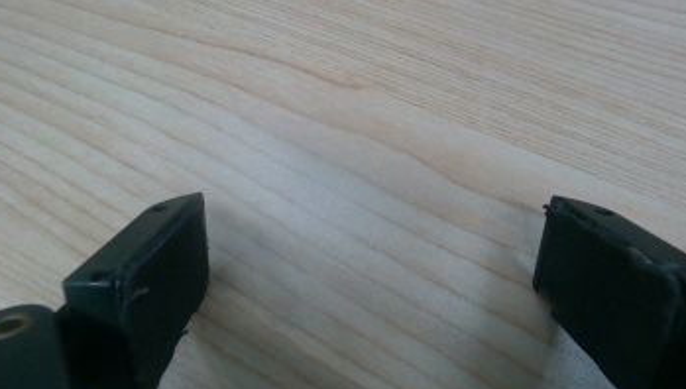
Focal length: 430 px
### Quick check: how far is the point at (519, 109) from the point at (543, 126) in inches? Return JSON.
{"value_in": 0.4}

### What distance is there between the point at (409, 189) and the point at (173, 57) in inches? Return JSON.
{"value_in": 3.7}

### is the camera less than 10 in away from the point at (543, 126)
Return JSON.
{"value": true}

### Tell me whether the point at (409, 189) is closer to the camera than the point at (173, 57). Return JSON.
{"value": true}

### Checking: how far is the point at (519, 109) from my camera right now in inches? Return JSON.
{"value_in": 5.5}

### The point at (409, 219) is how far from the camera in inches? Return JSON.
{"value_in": 4.9}

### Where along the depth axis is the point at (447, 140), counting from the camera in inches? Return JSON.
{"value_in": 5.3}

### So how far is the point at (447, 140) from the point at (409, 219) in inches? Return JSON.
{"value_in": 1.2}

